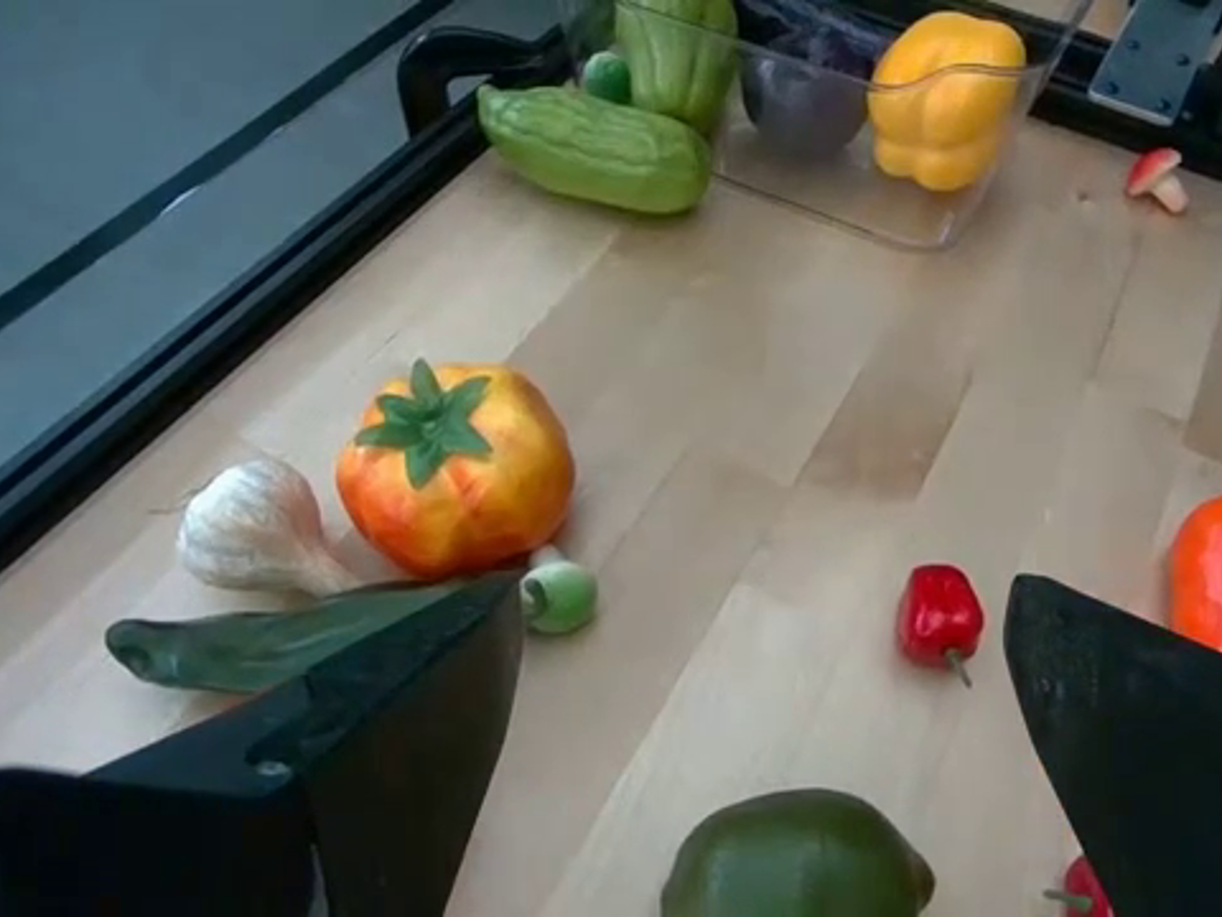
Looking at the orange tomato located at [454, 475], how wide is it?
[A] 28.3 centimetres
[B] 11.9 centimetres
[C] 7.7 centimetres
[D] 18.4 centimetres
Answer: C
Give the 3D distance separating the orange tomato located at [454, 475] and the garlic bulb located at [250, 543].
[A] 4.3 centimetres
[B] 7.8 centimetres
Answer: B
